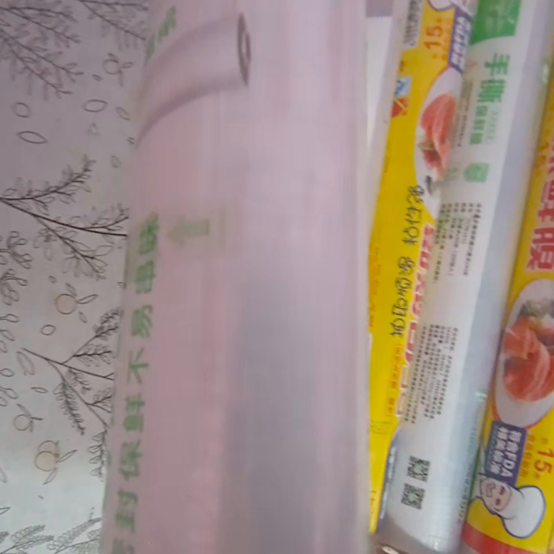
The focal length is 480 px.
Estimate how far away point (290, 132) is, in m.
0.076
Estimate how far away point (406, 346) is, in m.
0.235
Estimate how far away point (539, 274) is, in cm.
23.7
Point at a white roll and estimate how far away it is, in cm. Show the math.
Location: (514, 33)
Edges: (437, 233), (516, 249)
Span in pixels = sqrt((516 - 437)^2 + (249 - 233)^2) = 81 px
True span ≈ 4.1 cm
Distance = focal length * true span / span in pixels = 480 * 4.1 / 81 = 24.3 cm
